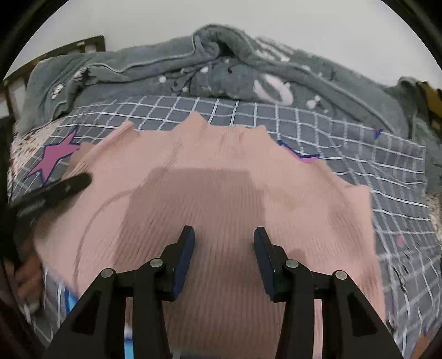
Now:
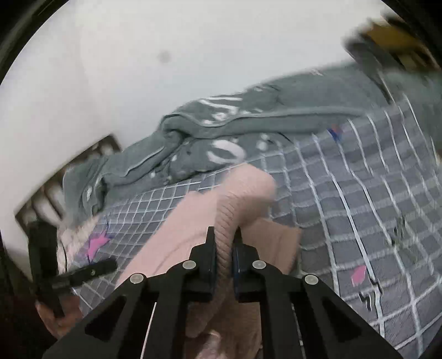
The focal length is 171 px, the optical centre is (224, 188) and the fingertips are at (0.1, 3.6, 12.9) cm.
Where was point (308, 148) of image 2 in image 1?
[354, 128]
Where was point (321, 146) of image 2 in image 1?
[364, 132]
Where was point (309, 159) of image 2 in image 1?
[349, 137]
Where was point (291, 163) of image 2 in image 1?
[335, 133]
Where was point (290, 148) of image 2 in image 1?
[338, 120]
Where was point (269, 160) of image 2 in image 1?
[319, 120]
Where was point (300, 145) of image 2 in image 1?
[348, 122]
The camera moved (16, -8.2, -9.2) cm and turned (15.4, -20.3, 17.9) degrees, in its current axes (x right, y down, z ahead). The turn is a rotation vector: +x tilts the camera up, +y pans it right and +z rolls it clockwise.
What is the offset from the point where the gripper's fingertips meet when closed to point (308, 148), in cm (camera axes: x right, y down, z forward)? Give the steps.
Match in image 1: (354, 128)
Lens distortion: too large to triangulate
Depth ≈ 30.0 cm
Right of the camera ≈ 16.6 cm
Down from the camera ≈ -7.9 cm
Offset = (right, down, depth) − fingertips = (16.6, -7.9, 30.0) − (0.1, 3.6, 12.9) = (16.5, -11.5, 17.1) cm
Would closing now pinch that exact spot? no
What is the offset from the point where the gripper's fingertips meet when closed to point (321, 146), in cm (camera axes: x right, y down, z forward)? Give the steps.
Match in image 1: (364, 132)
Lens distortion: too large to triangulate
Depth ≈ 28.2 cm
Right of the camera ≈ 18.8 cm
Down from the camera ≈ -8.1 cm
Offset = (right, down, depth) − fingertips = (18.8, -8.1, 28.2) − (0.1, 3.6, 12.9) = (18.7, -11.7, 15.3) cm
Would closing now pinch that exact spot? no
